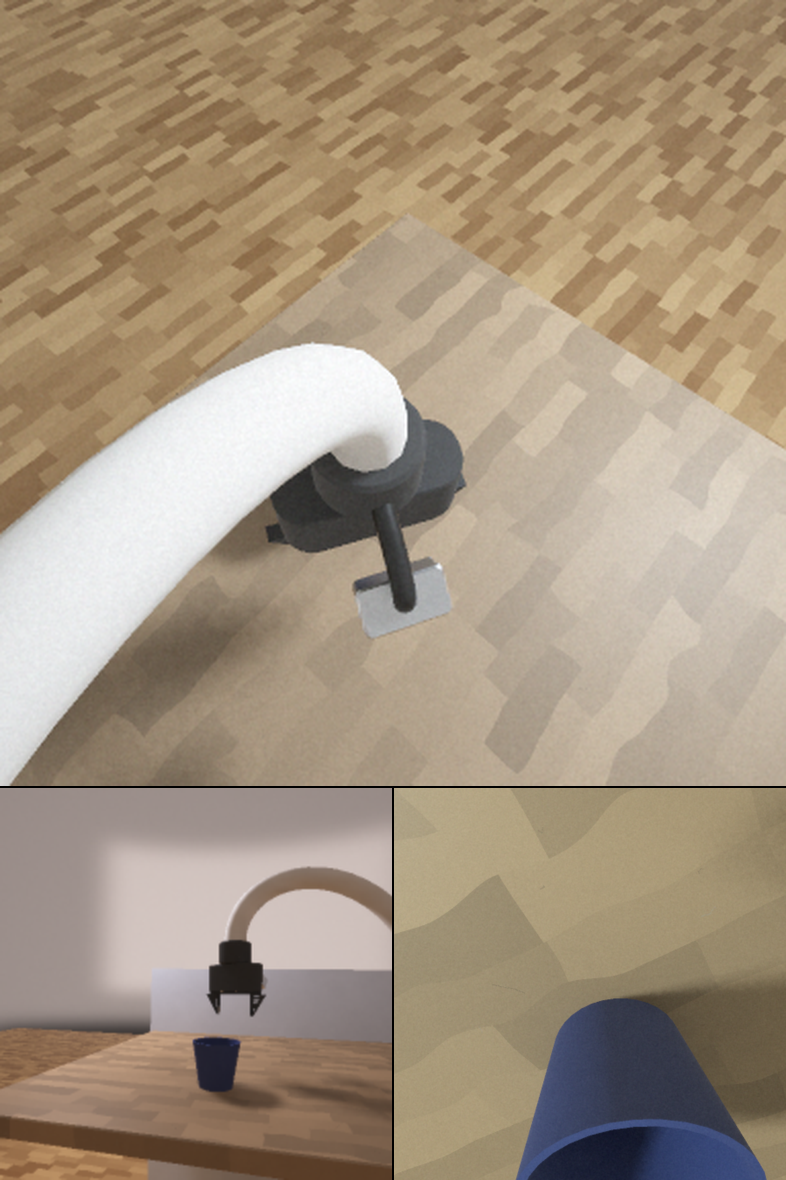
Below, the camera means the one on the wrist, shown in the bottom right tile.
Q1. When you look at this picture and think about how far things are from the camera, which would you say is nearer, the surface at x=512, y=1024 or the cup located at x=630, y=1086?
A1. the cup located at x=630, y=1086

Q2. distance camera the surface at x=776, y=1109
A2. approx. 26.1 cm

Q3. From this vantage point, how far off is the surface at x=618, y=1094?
A3. approx. 15.6 cm

Q4. Depth to the surface at x=487, y=1064, please.
A4. approx. 23.7 cm

Q5. whats closer to the camera the surface at x=736, y=1025 or the surface at x=627, y=1075
A5. the surface at x=627, y=1075

Q6. What's the camera's distance to the surface at x=571, y=1059?
A6. approx. 18.6 cm

